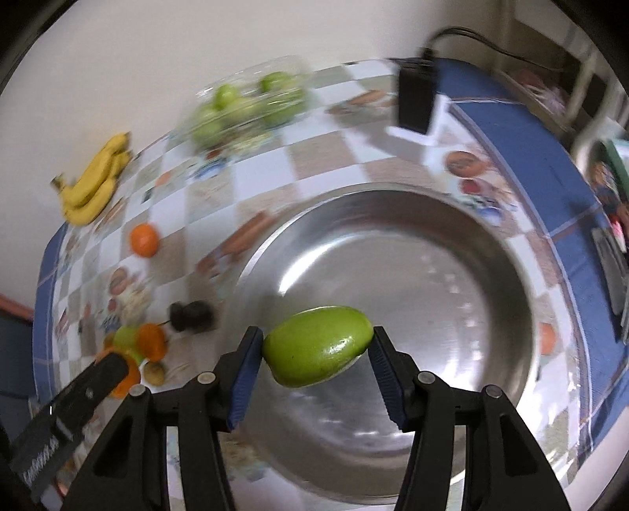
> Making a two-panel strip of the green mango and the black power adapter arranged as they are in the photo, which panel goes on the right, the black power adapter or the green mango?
the black power adapter
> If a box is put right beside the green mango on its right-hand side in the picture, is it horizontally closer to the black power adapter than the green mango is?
yes
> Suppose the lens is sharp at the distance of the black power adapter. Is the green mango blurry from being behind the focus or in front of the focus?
in front of the focus
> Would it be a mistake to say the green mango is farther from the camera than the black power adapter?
yes
